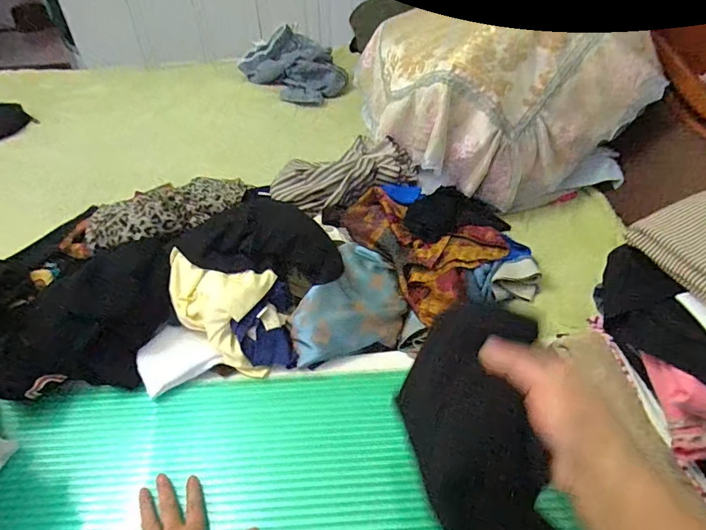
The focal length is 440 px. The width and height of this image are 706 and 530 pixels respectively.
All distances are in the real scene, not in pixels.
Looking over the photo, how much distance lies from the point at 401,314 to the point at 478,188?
366 millimetres

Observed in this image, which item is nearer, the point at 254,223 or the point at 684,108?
the point at 254,223

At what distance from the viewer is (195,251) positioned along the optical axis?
72.6 cm

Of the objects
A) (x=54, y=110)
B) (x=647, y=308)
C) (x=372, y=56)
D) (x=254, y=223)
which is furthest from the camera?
(x=54, y=110)

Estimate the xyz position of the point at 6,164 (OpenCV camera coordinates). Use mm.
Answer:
(-980, -284, 1239)

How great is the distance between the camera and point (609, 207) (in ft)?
3.119

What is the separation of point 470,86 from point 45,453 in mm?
891

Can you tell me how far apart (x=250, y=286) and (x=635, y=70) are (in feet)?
2.545

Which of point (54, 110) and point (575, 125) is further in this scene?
point (54, 110)

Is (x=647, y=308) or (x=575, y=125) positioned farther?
(x=575, y=125)

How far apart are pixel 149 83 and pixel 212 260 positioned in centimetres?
128.8

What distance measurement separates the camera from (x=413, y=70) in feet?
3.016

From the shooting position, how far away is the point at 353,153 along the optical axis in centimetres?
104.5

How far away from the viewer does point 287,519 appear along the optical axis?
20.56 inches

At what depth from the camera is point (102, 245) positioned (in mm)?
795

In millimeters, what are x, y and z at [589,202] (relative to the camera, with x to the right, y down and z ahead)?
(524, -138, 969)

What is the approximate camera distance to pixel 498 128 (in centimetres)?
83.8

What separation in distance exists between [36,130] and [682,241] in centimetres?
162.1

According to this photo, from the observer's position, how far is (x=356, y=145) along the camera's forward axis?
3.474ft

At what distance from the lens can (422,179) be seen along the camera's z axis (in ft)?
3.220

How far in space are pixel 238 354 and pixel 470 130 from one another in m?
0.592

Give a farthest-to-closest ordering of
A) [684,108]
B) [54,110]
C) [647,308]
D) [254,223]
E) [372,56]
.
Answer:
[54,110]
[372,56]
[684,108]
[254,223]
[647,308]

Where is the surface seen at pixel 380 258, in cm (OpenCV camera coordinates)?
(5.0, -1.1, 80.2)
